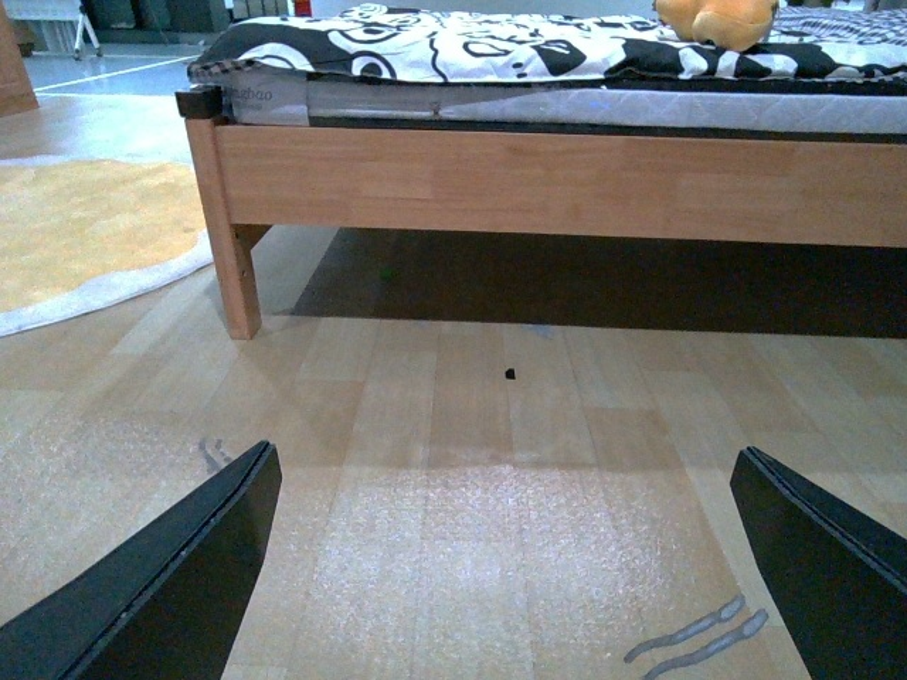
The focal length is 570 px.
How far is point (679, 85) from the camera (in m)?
0.81
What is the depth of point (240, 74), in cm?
81.9
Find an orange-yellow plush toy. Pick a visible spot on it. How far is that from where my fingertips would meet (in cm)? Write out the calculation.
Where the fingertips would meet: pixel (502, 467), depth ≈ 10.2 cm
Orange-yellow plush toy: pixel (734, 24), depth ≈ 81.3 cm
Ahead = object depth - fingertip depth = 81.3 - 10.2 = 71.1 cm
Right of the fingertips ≈ 40.0 cm
Down from the fingertips ≈ -49.1 cm
Total distance = sqrt(ahead^2 + right^2 + down^2) = sqrt(71.1^2 + 40.0^2 + (-49.1)^2) = 95.2 cm
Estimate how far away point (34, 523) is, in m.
0.69
